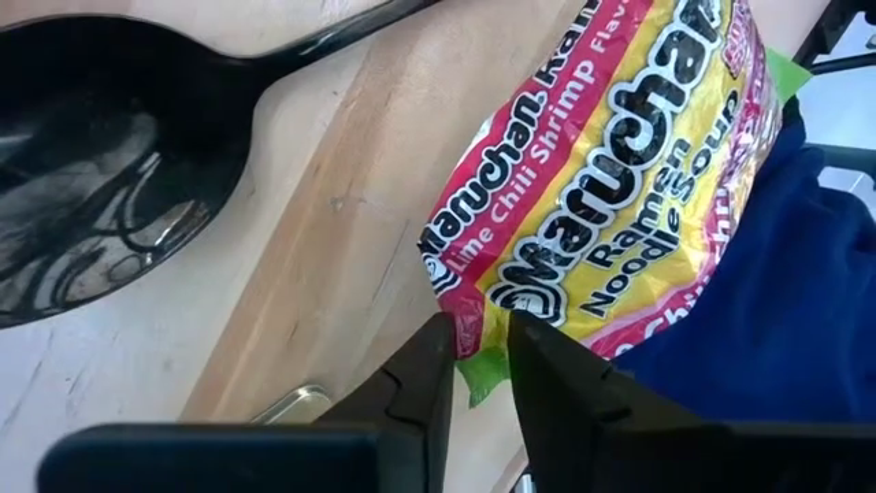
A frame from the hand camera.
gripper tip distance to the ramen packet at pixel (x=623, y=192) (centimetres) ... 4.5
